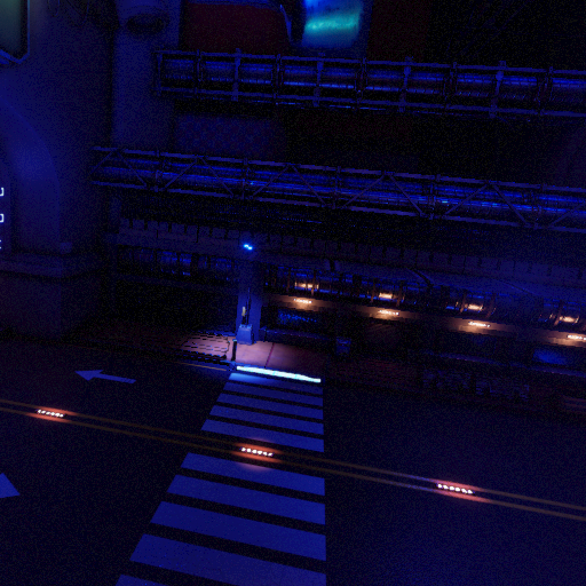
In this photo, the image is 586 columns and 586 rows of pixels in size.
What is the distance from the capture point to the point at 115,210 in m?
22.6

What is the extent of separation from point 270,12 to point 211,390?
23.6 metres

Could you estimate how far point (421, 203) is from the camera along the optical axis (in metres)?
19.2

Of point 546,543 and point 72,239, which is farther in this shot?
point 72,239

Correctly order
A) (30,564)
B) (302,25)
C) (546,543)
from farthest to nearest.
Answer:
(302,25) > (546,543) > (30,564)

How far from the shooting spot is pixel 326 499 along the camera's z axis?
11440 mm

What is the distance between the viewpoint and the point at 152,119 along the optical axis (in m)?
22.5

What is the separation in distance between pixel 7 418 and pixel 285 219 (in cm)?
1658

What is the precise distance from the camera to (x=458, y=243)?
21046 millimetres

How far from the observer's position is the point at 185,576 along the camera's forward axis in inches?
336

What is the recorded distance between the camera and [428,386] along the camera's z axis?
19.5m

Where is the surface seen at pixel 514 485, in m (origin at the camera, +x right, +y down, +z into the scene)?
(7.36, 6.42, 13.40)

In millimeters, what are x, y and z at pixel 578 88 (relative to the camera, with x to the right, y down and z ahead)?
(15686, -11380, 20848)

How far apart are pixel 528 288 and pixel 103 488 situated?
18841 mm

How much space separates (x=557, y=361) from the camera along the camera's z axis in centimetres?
2279

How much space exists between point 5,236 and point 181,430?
1470 centimetres

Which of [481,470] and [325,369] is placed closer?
[481,470]

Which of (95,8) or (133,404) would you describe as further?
(95,8)

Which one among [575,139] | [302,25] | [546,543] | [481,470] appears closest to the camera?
[546,543]

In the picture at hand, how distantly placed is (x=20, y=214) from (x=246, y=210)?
40.8 ft

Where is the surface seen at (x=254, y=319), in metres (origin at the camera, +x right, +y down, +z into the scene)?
(-2.45, 1.58, 22.58)

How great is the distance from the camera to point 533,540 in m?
11.2

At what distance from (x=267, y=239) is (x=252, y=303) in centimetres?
402
